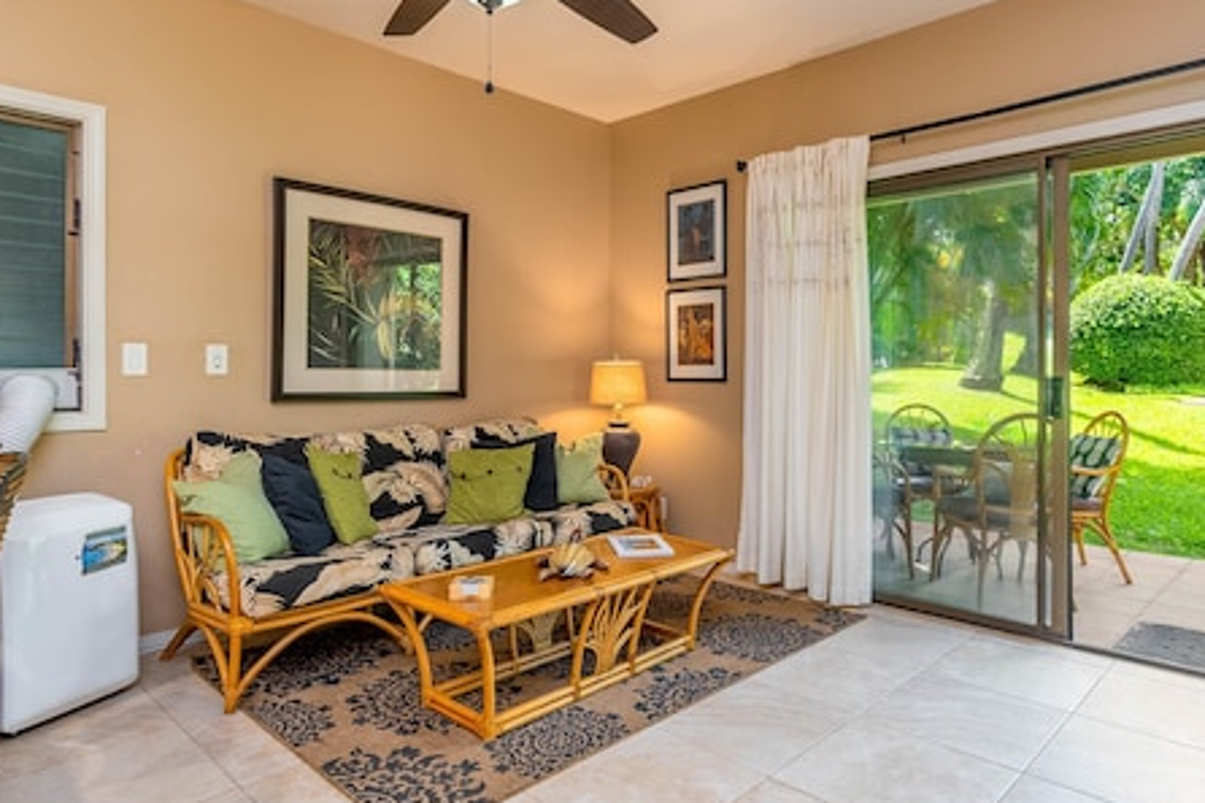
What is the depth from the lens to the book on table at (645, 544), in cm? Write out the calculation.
Edge pixels: (609, 545), (671, 546)
Actual span across the view ≈ 25.5 cm
Apparent span = √((671 - 609)² + (546 - 545)²) = 62 px
Focal length ≈ 760 px
Distance from the camera = focal length × actual span / apparent span = 760 × 25.5 / 62 = 312.6 cm
